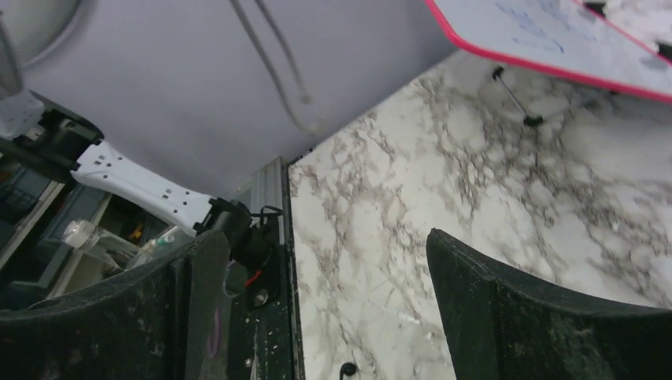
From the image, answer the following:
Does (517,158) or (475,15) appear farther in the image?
(517,158)

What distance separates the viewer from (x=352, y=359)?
16.73 inches

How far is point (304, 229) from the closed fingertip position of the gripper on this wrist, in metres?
0.487

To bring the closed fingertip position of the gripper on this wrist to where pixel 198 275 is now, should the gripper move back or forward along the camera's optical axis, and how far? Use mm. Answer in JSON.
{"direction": "back", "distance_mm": 32}

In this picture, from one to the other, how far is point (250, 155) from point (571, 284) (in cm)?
68.7

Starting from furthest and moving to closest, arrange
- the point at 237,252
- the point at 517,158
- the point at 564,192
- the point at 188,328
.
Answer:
the point at 237,252
the point at 517,158
the point at 564,192
the point at 188,328

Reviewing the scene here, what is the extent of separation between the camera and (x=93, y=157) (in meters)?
0.488

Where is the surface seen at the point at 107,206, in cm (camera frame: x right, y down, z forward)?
(-167.0, 10.2, 247.0)

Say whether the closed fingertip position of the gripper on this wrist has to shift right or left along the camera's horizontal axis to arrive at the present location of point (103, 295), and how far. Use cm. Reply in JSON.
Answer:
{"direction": "left", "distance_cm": 4.8}

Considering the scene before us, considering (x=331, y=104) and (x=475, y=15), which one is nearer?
(x=475, y=15)

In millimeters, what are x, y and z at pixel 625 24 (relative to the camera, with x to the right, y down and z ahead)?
(409, -239, 484)

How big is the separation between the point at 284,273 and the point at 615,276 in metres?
0.444

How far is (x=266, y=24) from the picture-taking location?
650 mm

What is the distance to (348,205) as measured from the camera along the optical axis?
0.599 metres

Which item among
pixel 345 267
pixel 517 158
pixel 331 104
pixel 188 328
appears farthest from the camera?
pixel 331 104

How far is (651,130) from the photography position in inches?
14.90

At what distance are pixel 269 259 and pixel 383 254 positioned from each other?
233mm

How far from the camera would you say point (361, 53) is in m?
0.711

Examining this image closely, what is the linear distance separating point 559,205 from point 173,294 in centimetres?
41.7

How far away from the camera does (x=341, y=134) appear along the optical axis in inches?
29.59

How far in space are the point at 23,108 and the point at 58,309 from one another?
0.514 meters

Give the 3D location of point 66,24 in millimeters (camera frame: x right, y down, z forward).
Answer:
(-467, -289, 586)

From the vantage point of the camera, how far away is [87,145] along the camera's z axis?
0.487m

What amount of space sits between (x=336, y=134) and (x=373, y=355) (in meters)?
0.485

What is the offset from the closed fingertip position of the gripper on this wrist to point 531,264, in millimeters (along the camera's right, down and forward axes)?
(214, 60, 220)

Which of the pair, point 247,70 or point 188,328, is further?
point 247,70

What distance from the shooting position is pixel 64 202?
6.942 ft
